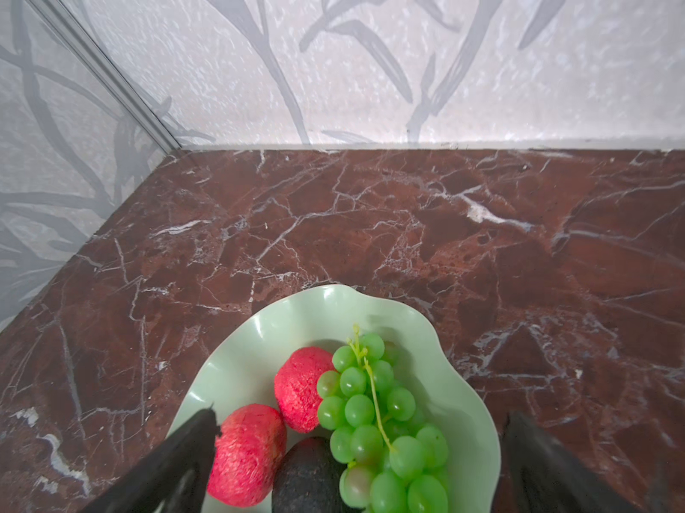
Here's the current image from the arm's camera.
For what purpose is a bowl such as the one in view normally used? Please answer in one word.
Holding

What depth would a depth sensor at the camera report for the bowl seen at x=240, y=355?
roughly 24.9 cm

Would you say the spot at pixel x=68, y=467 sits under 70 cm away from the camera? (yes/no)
yes

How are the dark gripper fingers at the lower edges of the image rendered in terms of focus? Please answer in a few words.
Blurred and out of focus.

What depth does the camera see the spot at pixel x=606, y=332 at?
roughly 21.3 cm

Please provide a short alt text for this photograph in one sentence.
A pale green bowl of fruit rests on a dark reddish-brown marbled surface.

